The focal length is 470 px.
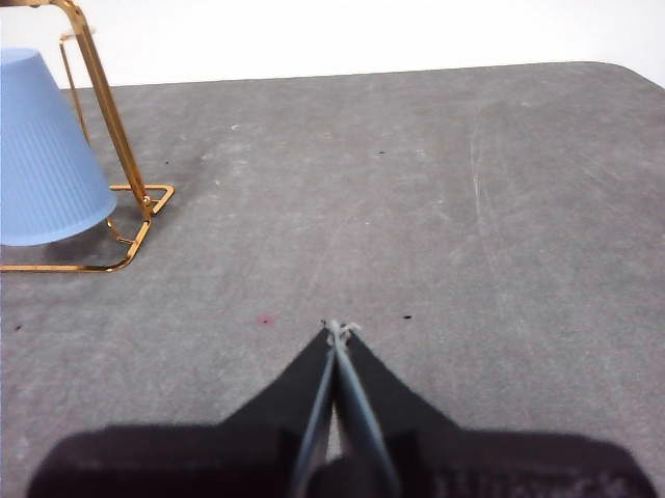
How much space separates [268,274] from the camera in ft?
1.081

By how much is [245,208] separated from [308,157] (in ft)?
0.354

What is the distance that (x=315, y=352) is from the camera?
10.9 centimetres

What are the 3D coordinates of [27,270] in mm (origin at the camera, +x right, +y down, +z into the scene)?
(-227, 17, 341)

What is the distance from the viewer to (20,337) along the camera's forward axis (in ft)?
0.949

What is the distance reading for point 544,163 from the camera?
0.446m

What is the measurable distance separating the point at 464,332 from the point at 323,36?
54.8 centimetres

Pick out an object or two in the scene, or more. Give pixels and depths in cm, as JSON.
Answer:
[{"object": "rack", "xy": [109, 125], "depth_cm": 34.1}]

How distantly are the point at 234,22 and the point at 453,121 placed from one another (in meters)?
0.356

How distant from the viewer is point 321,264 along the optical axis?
1.106 ft

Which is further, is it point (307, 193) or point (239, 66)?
point (239, 66)

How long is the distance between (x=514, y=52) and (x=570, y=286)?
0.513 metres

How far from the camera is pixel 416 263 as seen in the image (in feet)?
1.095

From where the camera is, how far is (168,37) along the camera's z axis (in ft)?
2.226

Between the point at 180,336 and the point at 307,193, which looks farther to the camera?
the point at 307,193

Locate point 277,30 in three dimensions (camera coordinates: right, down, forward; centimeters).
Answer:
(-9.0, -31.3, 67.6)

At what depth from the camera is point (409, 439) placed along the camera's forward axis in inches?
2.41

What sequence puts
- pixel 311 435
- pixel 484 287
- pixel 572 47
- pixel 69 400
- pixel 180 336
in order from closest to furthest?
pixel 311 435, pixel 69 400, pixel 180 336, pixel 484 287, pixel 572 47
